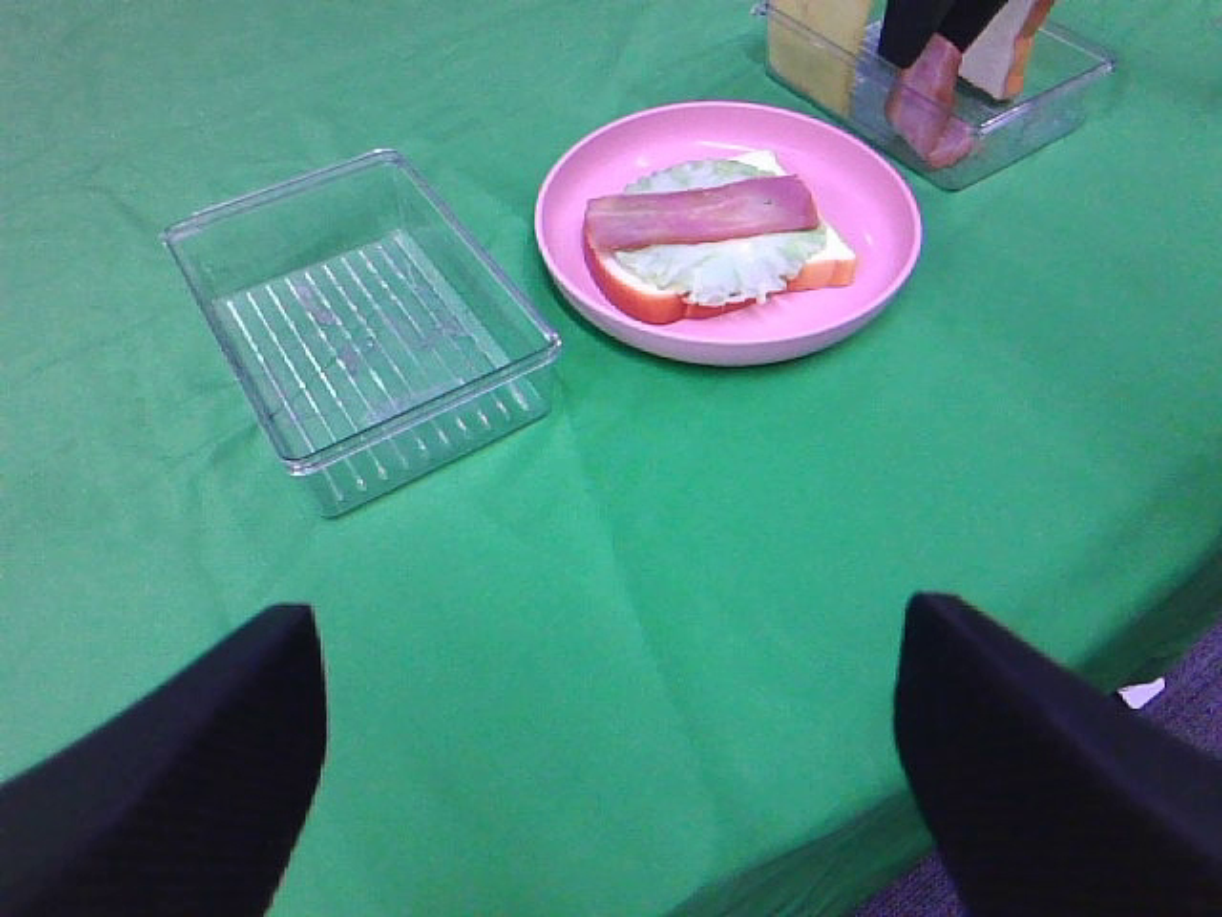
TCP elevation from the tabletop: 24.3 cm
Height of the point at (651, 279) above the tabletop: 2.6 cm
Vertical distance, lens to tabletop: 35.5 cm
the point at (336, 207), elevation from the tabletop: 2.7 cm
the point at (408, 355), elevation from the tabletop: 0.0 cm
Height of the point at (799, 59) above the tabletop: 2.7 cm
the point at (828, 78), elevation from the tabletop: 2.5 cm
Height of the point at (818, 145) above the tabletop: 2.6 cm
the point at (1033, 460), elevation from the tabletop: 0.0 cm
